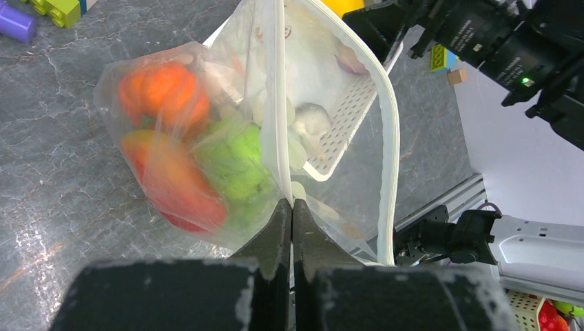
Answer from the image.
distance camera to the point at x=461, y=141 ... 28.9 in
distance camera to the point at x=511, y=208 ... 29.5 in
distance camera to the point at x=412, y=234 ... 22.9 in
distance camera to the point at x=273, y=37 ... 5.1 in
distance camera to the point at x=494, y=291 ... 1.2 in
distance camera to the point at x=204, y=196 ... 10.0 in
